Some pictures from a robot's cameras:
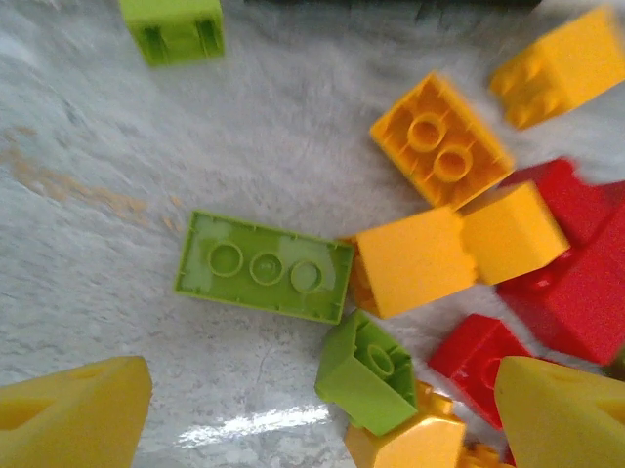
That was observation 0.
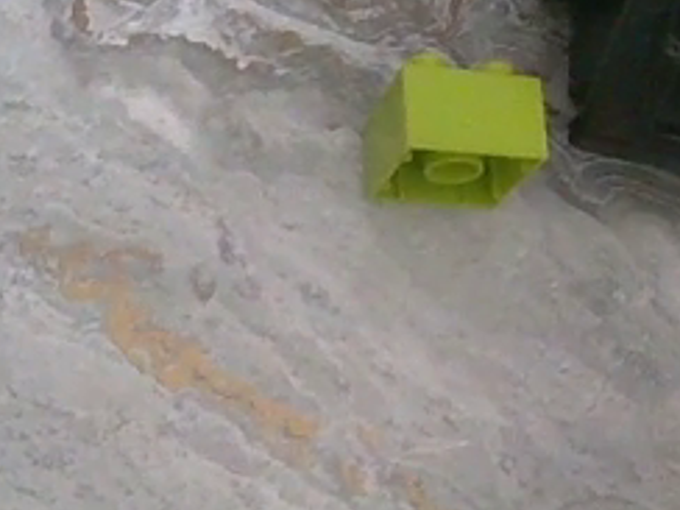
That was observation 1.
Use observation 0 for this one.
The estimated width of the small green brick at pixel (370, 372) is 1.7 inches.
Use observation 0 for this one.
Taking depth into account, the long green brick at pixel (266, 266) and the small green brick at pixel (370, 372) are 2.2 inches apart.
